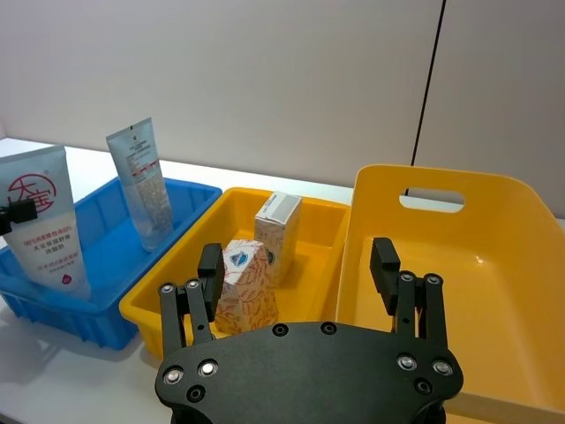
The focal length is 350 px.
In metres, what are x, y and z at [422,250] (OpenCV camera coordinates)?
(0.178, 0.051, 0.445)

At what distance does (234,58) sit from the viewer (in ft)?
1.795

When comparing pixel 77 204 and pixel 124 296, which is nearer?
pixel 124 296

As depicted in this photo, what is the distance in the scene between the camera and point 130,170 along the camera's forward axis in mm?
388

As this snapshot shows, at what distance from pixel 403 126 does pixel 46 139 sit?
774mm

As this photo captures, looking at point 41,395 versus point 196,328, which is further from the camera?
point 41,395

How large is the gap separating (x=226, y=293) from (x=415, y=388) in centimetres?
21.3

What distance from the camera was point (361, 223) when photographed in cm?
45.0

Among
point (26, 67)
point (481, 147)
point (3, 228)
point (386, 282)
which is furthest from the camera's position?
point (26, 67)

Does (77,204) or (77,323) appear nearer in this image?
(77,323)

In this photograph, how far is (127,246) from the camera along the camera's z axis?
0.470 meters

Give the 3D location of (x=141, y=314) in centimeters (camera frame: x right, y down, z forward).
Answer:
(-12.5, 9.2, 30.2)

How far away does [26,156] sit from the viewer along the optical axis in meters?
0.293

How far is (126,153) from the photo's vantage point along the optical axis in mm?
384

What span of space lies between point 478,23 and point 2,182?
20.88 inches

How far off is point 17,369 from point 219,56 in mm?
483

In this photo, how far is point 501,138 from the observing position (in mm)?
472

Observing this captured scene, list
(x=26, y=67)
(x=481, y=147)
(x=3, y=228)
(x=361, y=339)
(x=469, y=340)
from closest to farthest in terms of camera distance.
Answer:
1. (x=361, y=339)
2. (x=3, y=228)
3. (x=469, y=340)
4. (x=481, y=147)
5. (x=26, y=67)

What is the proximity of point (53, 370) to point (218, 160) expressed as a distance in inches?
17.05

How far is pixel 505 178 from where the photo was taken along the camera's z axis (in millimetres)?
377

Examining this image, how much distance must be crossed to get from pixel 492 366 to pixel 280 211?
245 millimetres

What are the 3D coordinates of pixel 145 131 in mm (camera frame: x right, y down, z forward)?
(-163, -93, 405)

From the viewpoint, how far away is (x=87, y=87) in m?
0.672
